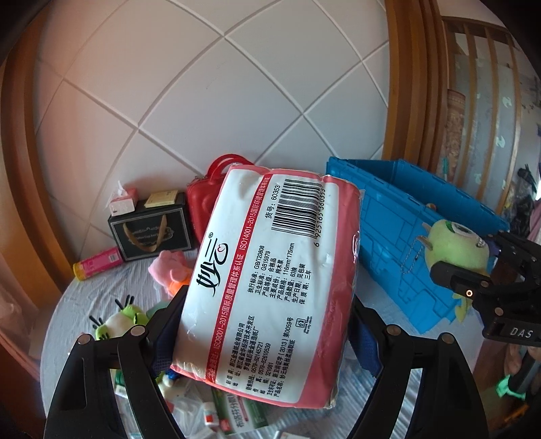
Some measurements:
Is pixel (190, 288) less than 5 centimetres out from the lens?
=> No.
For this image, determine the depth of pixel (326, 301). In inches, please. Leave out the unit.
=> 3.1
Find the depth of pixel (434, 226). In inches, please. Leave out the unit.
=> 5.3
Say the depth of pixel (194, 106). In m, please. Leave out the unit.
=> 0.569
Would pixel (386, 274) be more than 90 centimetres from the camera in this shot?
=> No.
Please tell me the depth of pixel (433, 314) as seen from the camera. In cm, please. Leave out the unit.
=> 33.8
